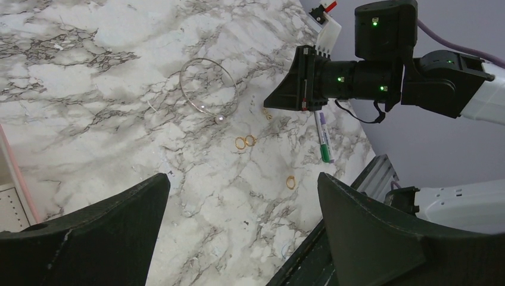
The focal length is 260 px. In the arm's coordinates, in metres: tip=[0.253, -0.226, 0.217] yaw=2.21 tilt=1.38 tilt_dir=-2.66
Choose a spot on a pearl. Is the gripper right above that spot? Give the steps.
Pearl: at (220, 118)
Going straight down, the gripper lands at: (136, 224)
Error right in the picture ≈ 0.092 m
Error up in the picture ≈ 0.169 m
Picture right, in the arm's axes = (cos(yaw), sin(yaw)) = (cos(2.21), sin(2.21)) = (-0.597, 0.803)
Picture up, in the arm's axes = (-sin(yaw), cos(yaw)) = (-0.803, -0.597)
Move = error right × picture right + error up × picture up = 0.092 × (-0.597, 0.803) + 0.169 × (-0.803, -0.597) = (-0.191, -0.027) m
New position = tip + move = (0.253, -0.226) + (-0.191, -0.027) = (0.062, -0.253) m
Distance to move = √((-0.191)² + (-0.027)²) = 0.193 m
Lined up (within 0.02 m)? 0.193 ≥ 0.02, so no
